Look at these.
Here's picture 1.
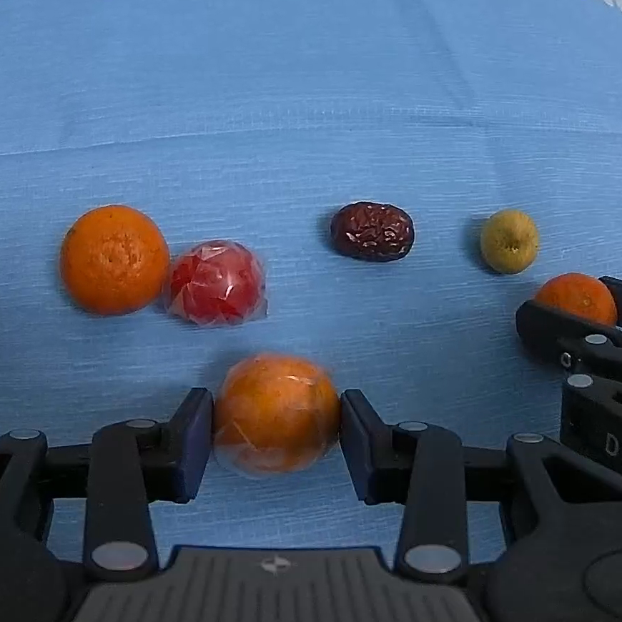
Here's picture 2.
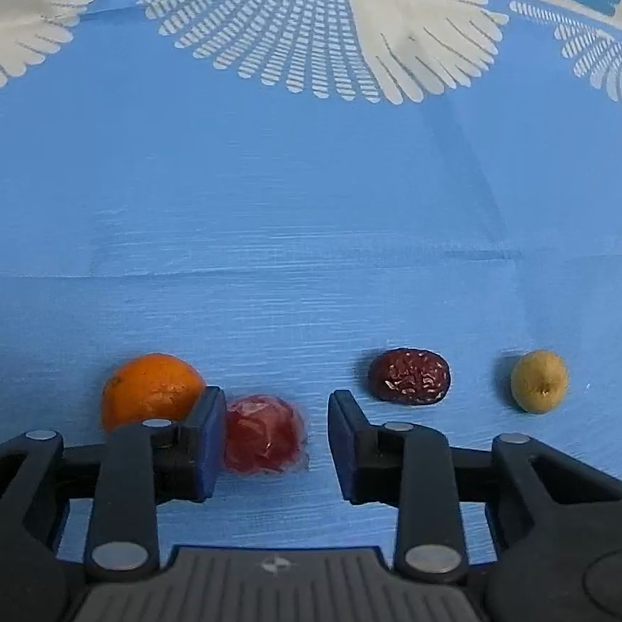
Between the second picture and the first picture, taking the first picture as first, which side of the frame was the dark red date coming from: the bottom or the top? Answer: The top.
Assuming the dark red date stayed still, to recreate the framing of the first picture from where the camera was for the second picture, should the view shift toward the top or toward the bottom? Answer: Toward the bottom.
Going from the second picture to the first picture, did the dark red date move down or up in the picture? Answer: Up.
